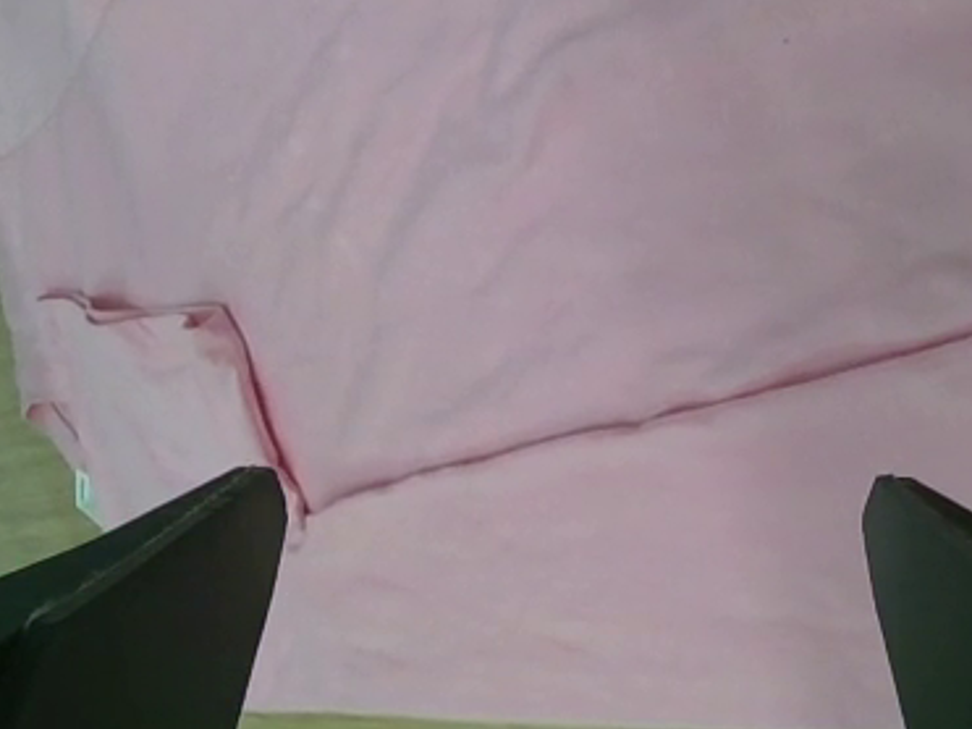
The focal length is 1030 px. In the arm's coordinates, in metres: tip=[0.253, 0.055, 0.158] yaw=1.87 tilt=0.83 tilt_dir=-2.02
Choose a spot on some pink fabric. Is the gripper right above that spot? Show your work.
Pink fabric: pixel (567, 87)
Spot straight below the gripper: (937, 281)
Offset right in the image: about -0.116 m
Offset up in the image: about 0.040 m
Image right, in the arm's axes = (cos(yaw), sin(yaw)) = (cos(1.87), sin(1.87)) = (-0.295, 0.956)
Image up, in the arm's axes = (-sin(yaw), cos(yaw)) = (-0.956, -0.295)
Move = offset right * image right + offset up * image up = -0.116 * (-0.295, 0.956) + 0.040 * (-0.956, -0.295) = (-0.004, -0.123) m
New position = tip + move = (0.253, 0.055) + (-0.004, -0.123) = (0.249, -0.068) m
Length of the move = sqrt((-0.004)^2 + (-0.123)^2) = 0.123 m
Lined up (within 0.02 m)? 0.123 >= 0.02, so no
